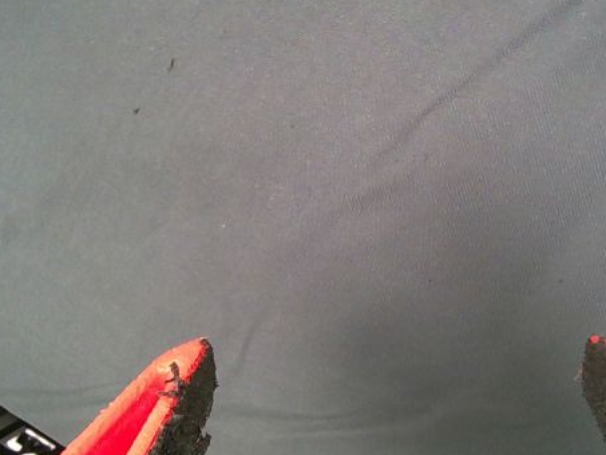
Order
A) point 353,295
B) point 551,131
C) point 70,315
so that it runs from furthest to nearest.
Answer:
point 70,315
point 353,295
point 551,131

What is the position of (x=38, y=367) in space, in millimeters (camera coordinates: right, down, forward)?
(-117, 62, 238)

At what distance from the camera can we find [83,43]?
0.674ft

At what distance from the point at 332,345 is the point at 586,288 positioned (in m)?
0.103

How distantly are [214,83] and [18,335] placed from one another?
0.142 meters

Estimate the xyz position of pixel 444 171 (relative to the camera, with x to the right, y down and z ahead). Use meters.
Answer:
(0.053, -0.021, 0.191)

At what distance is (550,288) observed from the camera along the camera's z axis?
19.1 centimetres

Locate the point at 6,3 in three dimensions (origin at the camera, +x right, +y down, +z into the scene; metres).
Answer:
(-0.113, -0.085, 0.208)

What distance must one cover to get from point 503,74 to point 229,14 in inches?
4.03

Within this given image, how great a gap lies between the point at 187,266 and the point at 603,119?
170 millimetres

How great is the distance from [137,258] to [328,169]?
0.088 m

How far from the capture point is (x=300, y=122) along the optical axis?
0.197 m

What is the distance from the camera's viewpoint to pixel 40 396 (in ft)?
0.791

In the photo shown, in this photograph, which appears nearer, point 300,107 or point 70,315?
point 300,107

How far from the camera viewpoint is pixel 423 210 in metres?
0.195

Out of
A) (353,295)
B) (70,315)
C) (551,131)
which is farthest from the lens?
(70,315)

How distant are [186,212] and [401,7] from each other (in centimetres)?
11.3

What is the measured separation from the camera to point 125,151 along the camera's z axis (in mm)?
211

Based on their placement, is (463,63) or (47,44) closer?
(463,63)

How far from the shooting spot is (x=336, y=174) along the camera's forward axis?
19.8cm

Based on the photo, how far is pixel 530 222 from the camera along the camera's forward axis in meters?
0.188

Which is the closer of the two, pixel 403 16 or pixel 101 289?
pixel 403 16

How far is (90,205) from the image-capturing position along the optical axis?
8.60 inches
